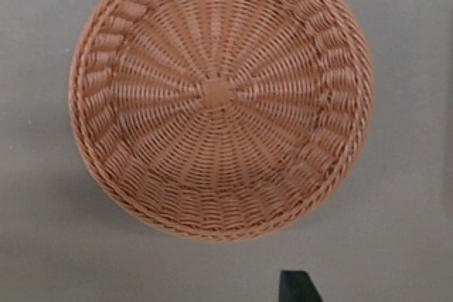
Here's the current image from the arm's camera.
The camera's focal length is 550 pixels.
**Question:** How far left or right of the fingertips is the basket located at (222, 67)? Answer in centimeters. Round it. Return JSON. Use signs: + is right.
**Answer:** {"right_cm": 8}

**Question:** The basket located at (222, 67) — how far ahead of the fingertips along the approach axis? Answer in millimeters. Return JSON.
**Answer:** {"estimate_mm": 409}

